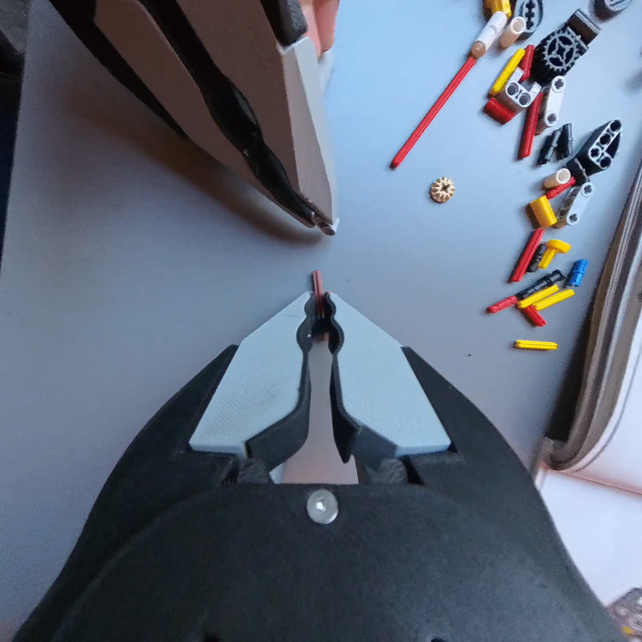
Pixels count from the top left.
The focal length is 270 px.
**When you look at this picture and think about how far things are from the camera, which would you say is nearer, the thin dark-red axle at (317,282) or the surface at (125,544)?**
surface at (125,544)

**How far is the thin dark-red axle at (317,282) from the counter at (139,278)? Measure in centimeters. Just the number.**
9.8

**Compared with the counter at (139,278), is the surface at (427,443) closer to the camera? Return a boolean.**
True

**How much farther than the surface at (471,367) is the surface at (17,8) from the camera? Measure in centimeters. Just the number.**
53.4

